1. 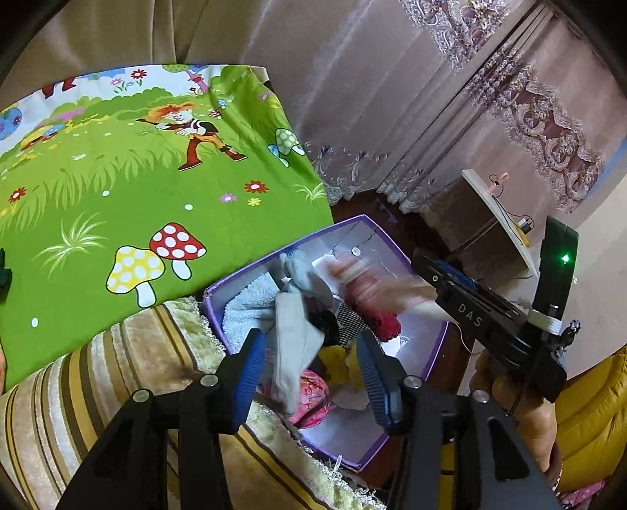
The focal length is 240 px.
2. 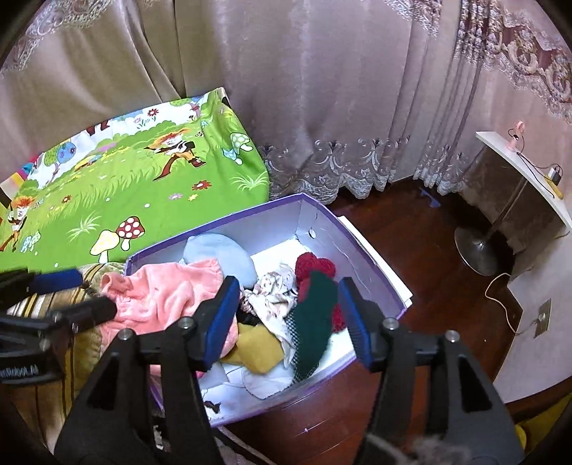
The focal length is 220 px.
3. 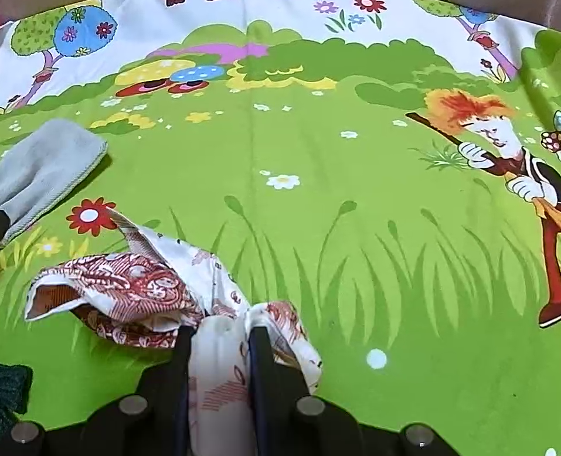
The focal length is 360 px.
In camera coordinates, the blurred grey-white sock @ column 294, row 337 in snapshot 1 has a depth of 233 millimetres.
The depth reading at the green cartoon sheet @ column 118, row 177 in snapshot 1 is 229 millimetres.
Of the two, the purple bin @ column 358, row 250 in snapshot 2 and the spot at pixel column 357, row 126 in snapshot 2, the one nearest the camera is the purple bin @ column 358, row 250 in snapshot 2.
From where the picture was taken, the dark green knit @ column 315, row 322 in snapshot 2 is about 261 millimetres away.
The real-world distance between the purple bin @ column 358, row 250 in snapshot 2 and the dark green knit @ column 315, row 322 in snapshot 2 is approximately 115 millimetres.
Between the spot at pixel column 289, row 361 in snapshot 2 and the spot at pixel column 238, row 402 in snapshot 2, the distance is 101 millimetres.
